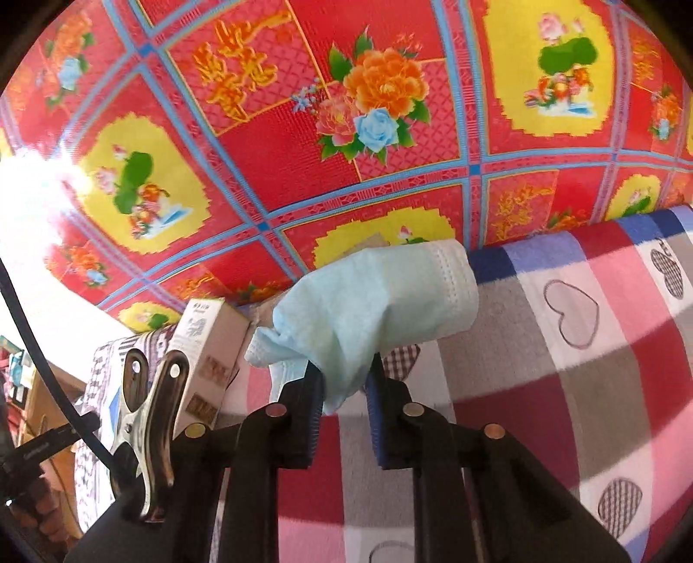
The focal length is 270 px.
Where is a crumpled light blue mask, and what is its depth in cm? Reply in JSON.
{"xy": [373, 303], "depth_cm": 11.0}
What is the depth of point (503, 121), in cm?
12.6
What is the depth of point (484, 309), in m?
0.174
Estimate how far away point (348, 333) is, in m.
0.112
